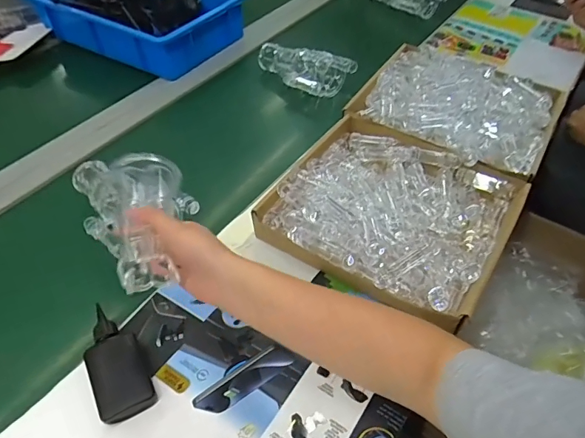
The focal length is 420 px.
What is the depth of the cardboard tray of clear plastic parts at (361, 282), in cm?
59.2
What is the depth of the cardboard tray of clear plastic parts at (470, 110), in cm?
74.2
